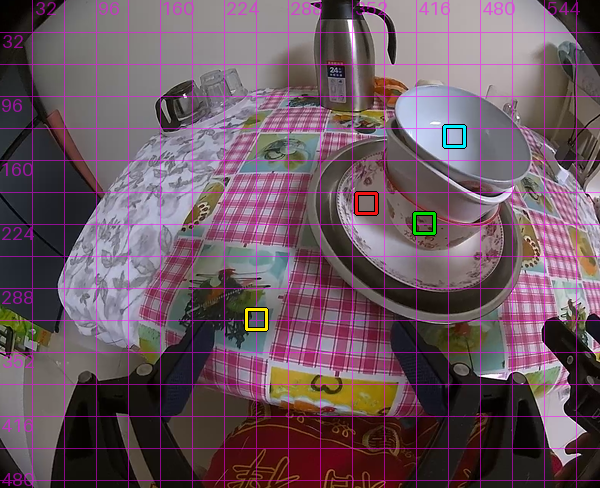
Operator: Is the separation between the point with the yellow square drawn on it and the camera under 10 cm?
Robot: no
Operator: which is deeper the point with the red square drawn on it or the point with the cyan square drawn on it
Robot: the point with the red square drawn on it
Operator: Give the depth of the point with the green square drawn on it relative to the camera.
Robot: 15.9 cm
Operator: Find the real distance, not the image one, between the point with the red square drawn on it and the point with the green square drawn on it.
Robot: 8.6 cm
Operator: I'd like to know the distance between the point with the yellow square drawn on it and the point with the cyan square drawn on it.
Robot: 24.5 cm
